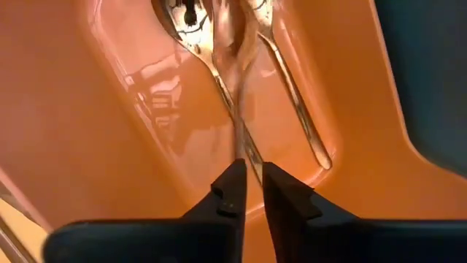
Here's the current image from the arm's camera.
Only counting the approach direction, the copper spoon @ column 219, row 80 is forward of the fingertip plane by 105 mm.
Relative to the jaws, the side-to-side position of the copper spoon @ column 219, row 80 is 24 mm to the left.
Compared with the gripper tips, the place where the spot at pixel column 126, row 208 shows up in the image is lower.
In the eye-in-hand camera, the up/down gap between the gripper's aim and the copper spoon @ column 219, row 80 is 29 mm up.
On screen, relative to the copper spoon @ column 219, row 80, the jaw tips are lower.
